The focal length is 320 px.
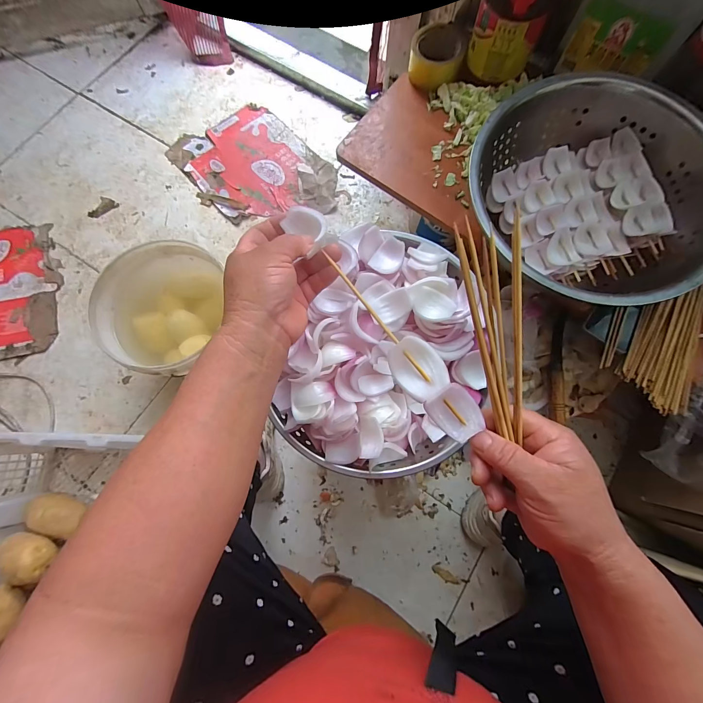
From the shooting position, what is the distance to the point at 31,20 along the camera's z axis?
0.895 m

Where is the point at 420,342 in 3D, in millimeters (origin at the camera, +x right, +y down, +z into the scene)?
(58, -8, 270)

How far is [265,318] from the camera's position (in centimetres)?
24.3

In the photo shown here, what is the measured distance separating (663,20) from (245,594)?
0.885 m

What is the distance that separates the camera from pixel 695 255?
1.439 feet

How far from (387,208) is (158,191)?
619mm

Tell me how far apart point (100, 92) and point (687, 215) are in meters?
1.404

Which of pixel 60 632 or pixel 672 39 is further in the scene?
pixel 672 39

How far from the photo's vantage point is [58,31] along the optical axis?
0.929m

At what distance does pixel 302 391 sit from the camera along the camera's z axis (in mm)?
406

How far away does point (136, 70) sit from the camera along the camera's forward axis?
0.934 metres

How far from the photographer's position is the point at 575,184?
491mm

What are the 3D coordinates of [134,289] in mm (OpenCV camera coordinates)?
(-411, -118, 606)

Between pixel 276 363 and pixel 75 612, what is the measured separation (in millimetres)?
179

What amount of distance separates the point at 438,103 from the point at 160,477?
28.70 inches

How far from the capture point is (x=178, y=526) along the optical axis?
0.203 meters

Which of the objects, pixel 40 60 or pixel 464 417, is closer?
pixel 464 417

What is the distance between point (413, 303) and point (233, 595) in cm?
35.3

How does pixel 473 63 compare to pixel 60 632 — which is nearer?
pixel 60 632

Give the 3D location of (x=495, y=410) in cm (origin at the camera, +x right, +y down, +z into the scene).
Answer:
(11.3, 4.6, 25.1)

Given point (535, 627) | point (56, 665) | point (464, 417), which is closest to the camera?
point (56, 665)

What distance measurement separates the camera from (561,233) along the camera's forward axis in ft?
1.568

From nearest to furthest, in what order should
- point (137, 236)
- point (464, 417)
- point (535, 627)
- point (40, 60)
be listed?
point (464, 417), point (535, 627), point (137, 236), point (40, 60)
